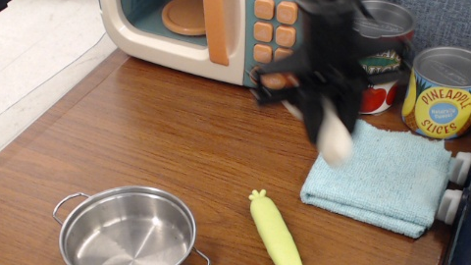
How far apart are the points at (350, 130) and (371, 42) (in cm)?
6.0
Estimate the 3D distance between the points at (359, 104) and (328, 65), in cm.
3.9
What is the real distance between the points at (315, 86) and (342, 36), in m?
0.043
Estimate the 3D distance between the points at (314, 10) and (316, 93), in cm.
6.3
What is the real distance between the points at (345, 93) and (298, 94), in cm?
3.3
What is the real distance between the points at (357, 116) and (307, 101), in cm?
4.0
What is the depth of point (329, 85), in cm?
40.2
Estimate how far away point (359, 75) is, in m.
0.398
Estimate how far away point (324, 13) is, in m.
0.347
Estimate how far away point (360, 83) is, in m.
0.394
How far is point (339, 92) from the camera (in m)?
0.407
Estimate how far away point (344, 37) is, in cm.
36.9
